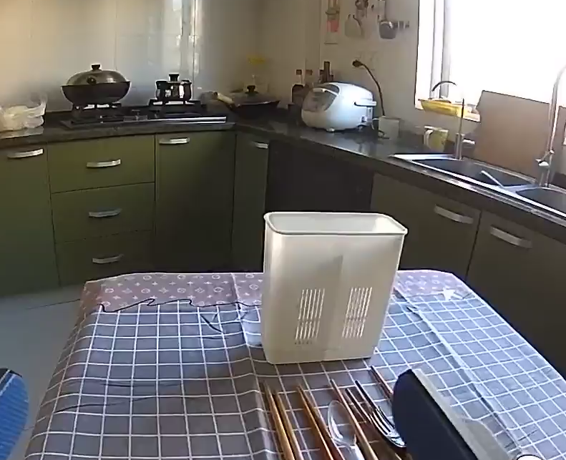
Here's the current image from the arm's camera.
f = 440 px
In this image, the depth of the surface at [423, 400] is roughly 0.1 meters.
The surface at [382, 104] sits 2.0 meters from the camera.
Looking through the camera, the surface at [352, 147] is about 1.5 meters away.
